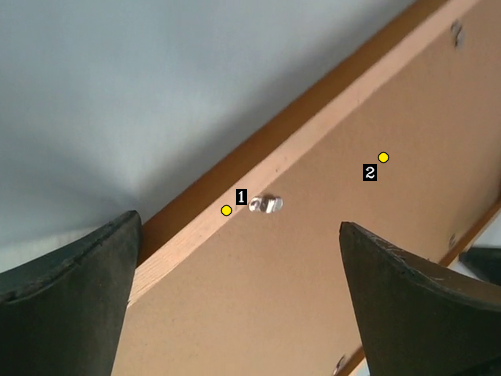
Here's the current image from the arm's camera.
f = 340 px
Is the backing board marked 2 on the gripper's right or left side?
right

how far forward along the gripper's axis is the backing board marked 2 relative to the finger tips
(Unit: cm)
8.2

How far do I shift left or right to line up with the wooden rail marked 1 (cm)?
left by 0.8

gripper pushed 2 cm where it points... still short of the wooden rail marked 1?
no

